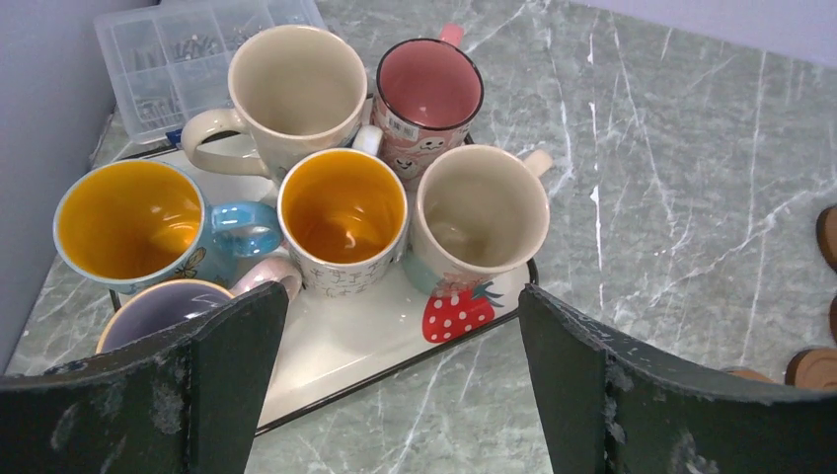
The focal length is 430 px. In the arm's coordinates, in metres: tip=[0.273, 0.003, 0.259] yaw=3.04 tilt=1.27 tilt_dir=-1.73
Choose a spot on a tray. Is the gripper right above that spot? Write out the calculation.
Tray: at (341, 355)
Where the gripper would land: (356, 358)
Error right in the picture ≈ -0.013 m
Error up in the picture ≈ 0.003 m
Picture right, in the arm's axes = (cos(yaw), sin(yaw)) = (cos(3.04), sin(3.04)) = (-0.995, 0.101)
Picture up, in the arm's axes = (-sin(yaw), cos(yaw)) = (-0.101, -0.995)
Move = error right * picture right + error up * picture up = -0.013 * (-0.995, 0.101) + 0.003 * (-0.101, -0.995) = (0.013, -0.004) m
Target = tip + move = (0.273, 0.003) + (0.013, -0.004) = (0.286, -0.001) m
Length of the move = sqrt(0.013^2 + (-0.004)^2) = 0.014 m
Lined up (within 0.02 m)? 0.014 < 0.02, so yes
